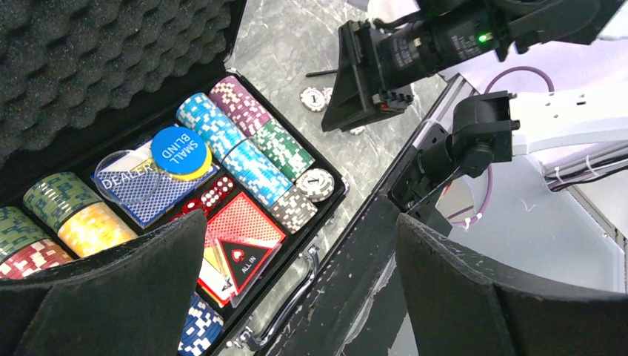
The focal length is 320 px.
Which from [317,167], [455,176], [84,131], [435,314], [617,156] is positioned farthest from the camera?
[617,156]

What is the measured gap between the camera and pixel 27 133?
240 mm

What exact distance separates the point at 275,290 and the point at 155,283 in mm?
250

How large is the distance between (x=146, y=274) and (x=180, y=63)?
28.7 cm

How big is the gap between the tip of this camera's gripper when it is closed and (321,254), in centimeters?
23.5

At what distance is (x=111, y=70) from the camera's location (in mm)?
258

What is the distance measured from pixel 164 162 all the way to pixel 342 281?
0.23m

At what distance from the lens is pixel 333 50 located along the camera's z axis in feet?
1.72

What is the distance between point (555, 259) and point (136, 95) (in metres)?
0.70

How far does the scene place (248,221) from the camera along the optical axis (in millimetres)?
320

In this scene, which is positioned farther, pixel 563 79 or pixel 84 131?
pixel 563 79

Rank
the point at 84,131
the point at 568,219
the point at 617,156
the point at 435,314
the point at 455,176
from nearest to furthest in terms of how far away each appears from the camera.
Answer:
1. the point at 435,314
2. the point at 84,131
3. the point at 455,176
4. the point at 617,156
5. the point at 568,219

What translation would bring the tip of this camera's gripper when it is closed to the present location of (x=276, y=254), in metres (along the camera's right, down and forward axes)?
(-0.030, 0.056, 0.168)

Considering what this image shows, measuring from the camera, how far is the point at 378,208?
436 mm

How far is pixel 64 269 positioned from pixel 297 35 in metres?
0.49

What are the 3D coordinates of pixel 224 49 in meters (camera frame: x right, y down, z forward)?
(-0.099, -0.145, 0.354)

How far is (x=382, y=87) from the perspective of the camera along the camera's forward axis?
13.08 inches

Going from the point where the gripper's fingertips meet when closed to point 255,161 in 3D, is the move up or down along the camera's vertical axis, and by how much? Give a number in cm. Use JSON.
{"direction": "up", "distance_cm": 3.7}

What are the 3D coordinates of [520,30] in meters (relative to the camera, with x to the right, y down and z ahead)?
(0.170, -0.123, 0.259)

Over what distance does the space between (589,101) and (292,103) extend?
0.34 meters

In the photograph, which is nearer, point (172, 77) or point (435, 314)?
point (435, 314)

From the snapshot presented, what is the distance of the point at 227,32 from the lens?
34.2 cm

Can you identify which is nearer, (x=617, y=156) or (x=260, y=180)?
(x=260, y=180)

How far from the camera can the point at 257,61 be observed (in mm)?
443

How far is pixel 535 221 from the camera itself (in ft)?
1.94

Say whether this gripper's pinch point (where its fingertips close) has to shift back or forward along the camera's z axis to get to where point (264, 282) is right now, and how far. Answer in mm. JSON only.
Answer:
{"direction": "forward", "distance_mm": 143}

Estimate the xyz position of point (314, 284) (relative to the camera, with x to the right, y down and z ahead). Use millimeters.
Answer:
(1, 116, 356)
